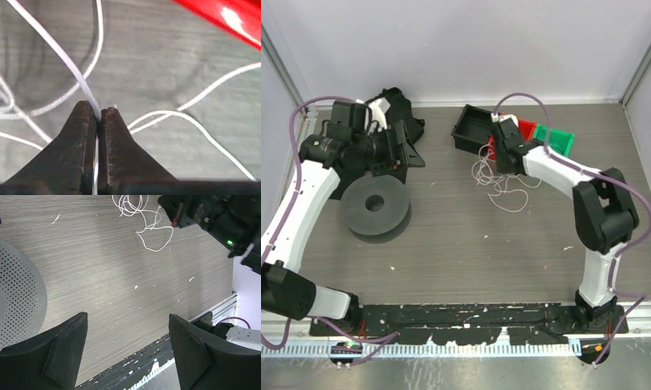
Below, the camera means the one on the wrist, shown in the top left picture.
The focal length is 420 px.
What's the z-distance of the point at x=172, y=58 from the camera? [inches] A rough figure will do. roughly 8 in
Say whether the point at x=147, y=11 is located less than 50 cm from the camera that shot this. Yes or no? yes
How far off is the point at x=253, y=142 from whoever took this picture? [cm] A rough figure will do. roughly 22 cm
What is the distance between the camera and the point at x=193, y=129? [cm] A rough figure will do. roughly 21 cm
